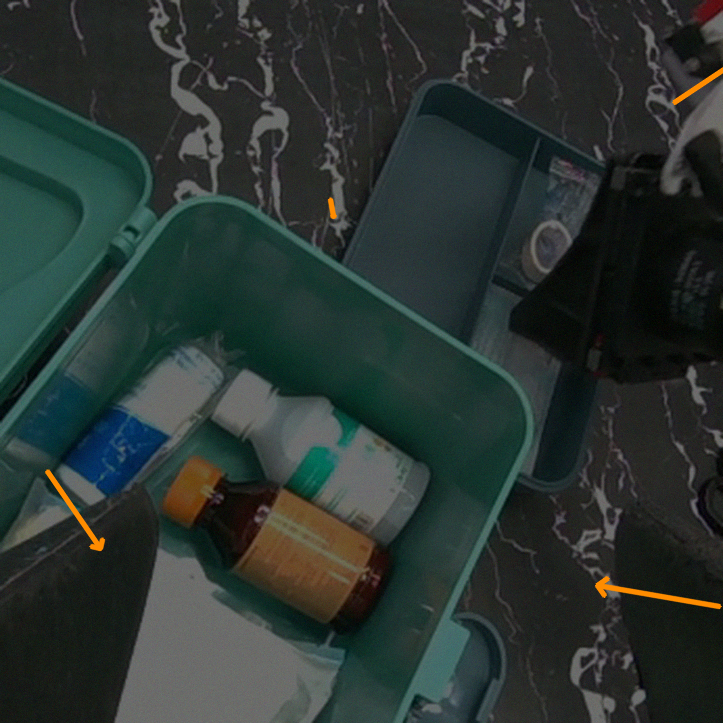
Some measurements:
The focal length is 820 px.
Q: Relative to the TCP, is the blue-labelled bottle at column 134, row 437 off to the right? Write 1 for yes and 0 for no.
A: 0
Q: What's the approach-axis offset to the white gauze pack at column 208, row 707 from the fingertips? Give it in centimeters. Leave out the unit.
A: 2.4
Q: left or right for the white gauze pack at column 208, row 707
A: left
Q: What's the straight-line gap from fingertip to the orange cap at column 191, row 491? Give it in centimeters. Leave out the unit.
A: 21.4
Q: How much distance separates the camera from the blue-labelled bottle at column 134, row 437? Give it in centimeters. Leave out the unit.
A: 34.7
